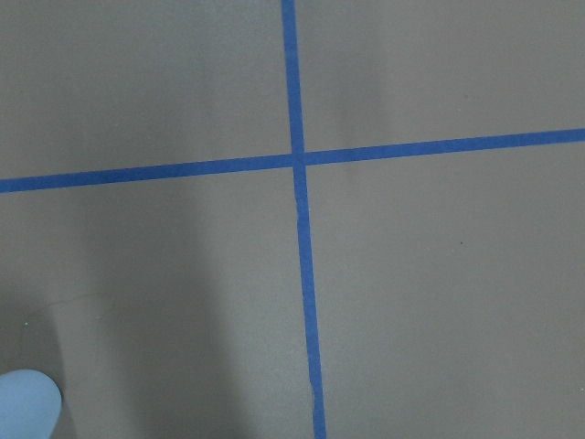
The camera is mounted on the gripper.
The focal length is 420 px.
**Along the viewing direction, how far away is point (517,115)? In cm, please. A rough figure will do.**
33

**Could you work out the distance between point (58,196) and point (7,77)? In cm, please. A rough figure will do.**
9

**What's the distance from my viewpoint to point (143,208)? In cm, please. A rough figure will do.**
32

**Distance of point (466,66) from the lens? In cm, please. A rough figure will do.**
33

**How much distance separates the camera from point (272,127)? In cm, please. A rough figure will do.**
32

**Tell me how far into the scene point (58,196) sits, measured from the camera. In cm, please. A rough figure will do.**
32

